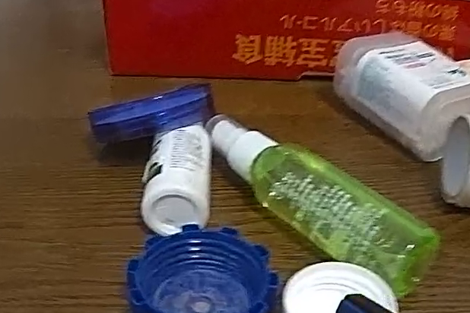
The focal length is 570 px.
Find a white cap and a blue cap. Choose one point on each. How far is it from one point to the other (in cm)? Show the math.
White cap: at (312, 295), depth ~ 19.2 cm
Blue cap: at (202, 289), depth ~ 19.9 cm
Gap across the image ~ 3.9 cm
Depth gap = 19.9 - 19.2 = 0.7 cm
Total distance = sqrt(gap across the image**2 + depth gap**2) = sqrt(3.9**2 + 0.7**2) = 4.0 cm
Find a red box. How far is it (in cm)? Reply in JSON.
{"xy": [194, 4], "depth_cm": 35.6}
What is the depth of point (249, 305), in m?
0.190
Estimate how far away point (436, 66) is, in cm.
29.4
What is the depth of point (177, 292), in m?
0.200
